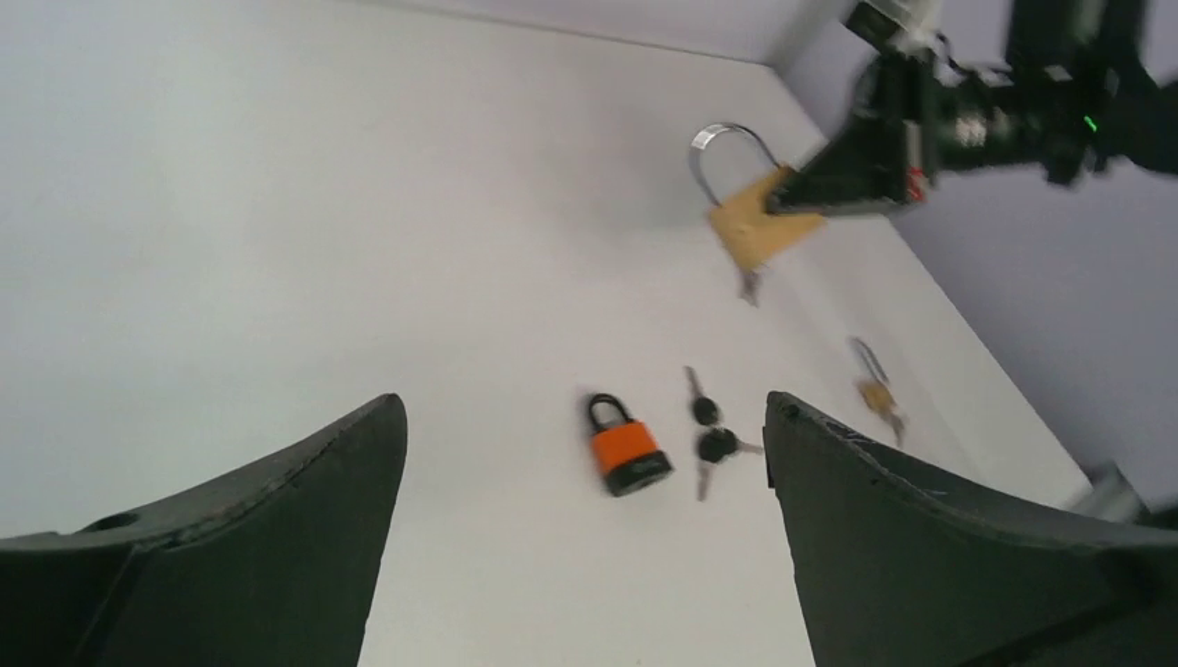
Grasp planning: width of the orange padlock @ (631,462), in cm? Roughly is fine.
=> 4 cm
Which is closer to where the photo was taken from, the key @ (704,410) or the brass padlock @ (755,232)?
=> the brass padlock
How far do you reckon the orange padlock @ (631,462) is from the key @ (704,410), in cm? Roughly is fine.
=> 10 cm
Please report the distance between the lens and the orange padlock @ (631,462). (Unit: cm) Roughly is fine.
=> 39 cm
